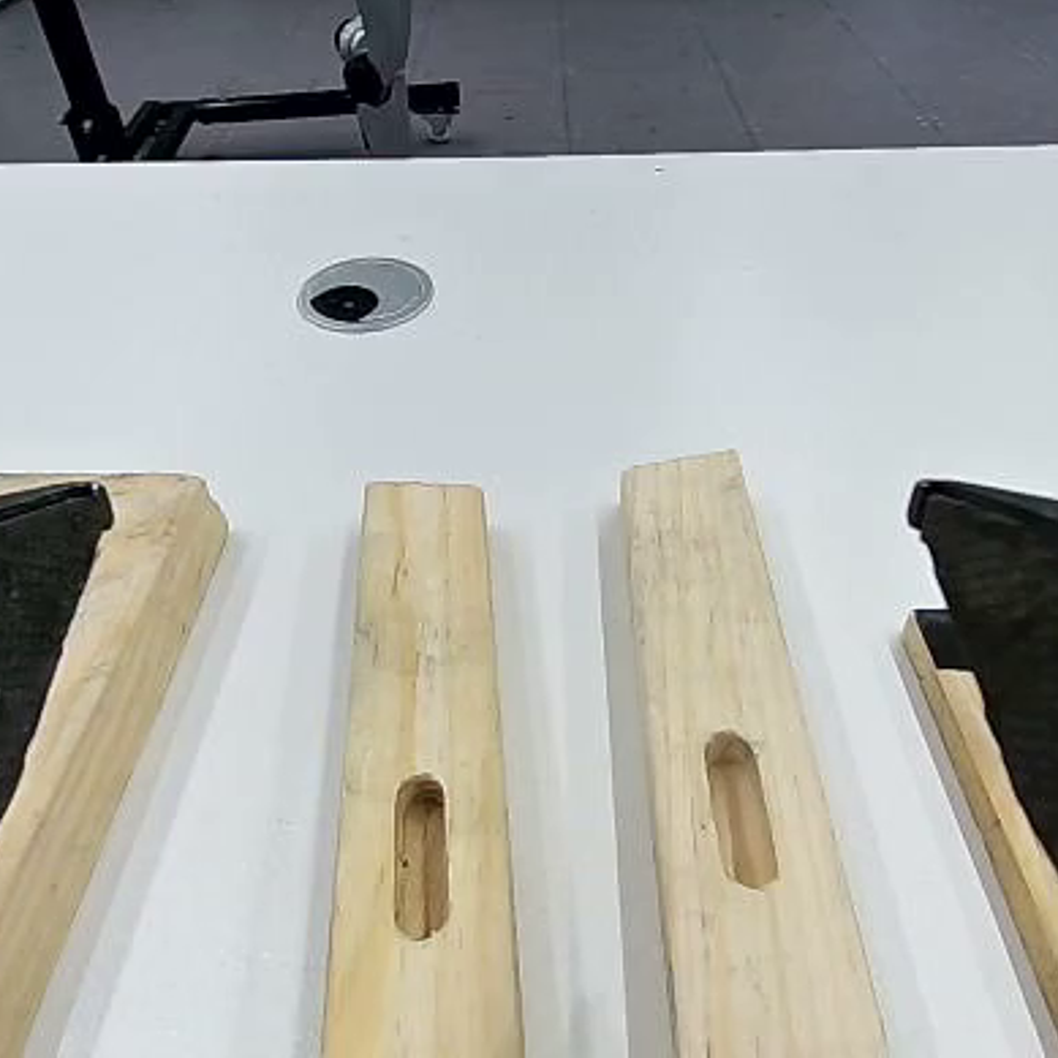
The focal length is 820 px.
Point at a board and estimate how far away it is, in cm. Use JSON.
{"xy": [425, 961], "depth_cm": 15.8}
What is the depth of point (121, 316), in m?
0.355
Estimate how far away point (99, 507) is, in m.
0.097
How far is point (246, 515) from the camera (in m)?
0.271
